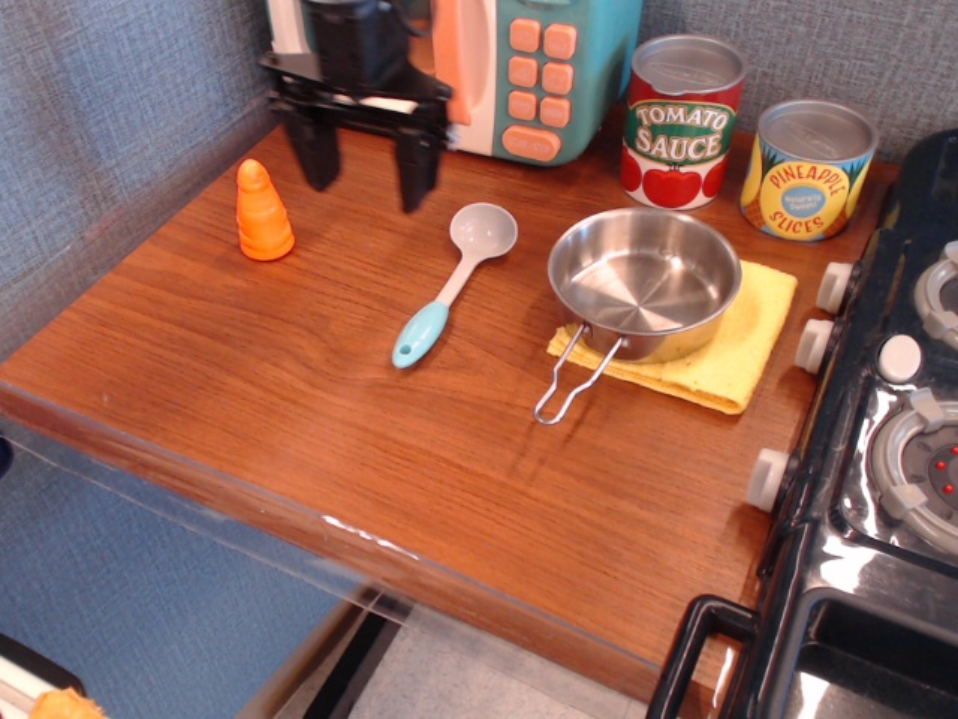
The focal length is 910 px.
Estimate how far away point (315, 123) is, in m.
0.46
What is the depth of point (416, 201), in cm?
45.7
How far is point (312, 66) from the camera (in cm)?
44.6
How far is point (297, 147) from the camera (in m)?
0.47
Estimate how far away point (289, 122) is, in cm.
45.6
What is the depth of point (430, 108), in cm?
43.3
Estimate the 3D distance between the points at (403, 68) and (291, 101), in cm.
5.9
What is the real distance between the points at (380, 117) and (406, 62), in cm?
3.0
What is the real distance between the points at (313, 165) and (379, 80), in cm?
6.5
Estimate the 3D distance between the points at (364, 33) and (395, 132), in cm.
4.7
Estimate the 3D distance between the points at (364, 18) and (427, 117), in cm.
5.2
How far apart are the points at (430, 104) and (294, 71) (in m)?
0.07
